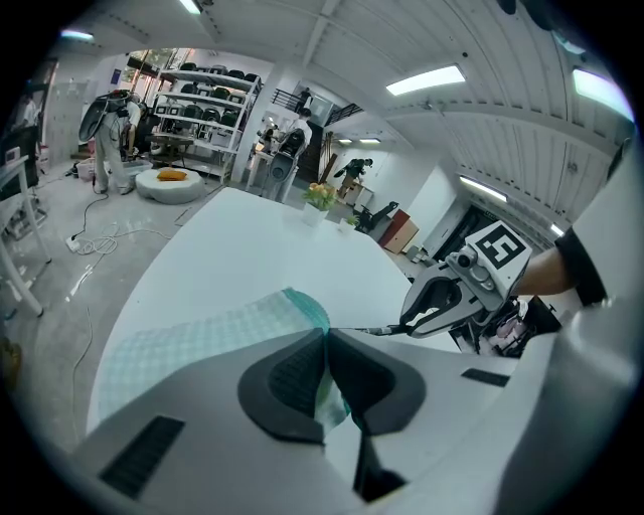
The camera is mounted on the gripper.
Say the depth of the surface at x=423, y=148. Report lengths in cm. 282.1 centimetres
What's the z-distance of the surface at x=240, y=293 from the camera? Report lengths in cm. 20.3 centimetres
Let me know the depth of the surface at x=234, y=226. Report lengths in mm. 318 millimetres
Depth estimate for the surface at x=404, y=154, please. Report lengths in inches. 129.8 inches
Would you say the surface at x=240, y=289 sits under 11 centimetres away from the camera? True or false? false
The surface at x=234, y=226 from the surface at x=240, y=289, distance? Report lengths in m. 0.180 metres
